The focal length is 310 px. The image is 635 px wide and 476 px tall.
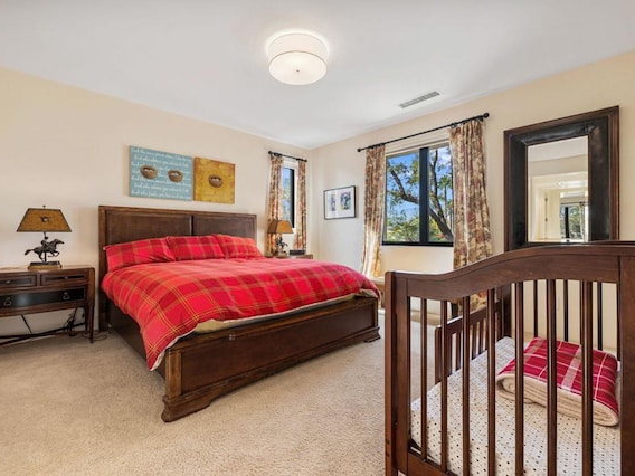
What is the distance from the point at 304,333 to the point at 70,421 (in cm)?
147

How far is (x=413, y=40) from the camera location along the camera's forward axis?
2480 mm

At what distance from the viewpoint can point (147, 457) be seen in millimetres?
1438

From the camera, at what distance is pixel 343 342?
8.92ft

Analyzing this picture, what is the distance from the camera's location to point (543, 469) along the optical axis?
864mm

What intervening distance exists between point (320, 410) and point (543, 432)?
3.83 ft

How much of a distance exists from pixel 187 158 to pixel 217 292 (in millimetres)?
2650

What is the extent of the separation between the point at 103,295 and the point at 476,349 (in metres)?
3.50

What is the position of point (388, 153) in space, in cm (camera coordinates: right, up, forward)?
(99, 119, 445)

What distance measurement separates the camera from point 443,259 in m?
3.93

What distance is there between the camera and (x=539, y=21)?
90.1 inches

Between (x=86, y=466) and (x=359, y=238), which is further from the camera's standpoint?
(x=359, y=238)

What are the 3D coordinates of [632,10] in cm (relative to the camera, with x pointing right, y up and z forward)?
(215, 156, 221)

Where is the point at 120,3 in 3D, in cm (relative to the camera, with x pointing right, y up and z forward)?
(-131, 155, 204)

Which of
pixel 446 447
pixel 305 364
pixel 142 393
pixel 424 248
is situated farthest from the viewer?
pixel 424 248

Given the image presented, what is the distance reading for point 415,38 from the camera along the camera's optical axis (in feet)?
8.05

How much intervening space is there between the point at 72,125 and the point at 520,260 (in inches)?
159

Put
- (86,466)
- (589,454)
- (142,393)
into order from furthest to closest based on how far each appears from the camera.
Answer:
(142,393)
(86,466)
(589,454)

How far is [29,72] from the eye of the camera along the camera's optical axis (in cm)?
289

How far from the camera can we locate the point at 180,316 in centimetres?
177

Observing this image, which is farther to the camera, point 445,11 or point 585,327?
point 445,11

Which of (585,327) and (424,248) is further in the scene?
(424,248)

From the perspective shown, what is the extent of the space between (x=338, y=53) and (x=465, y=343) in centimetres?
248
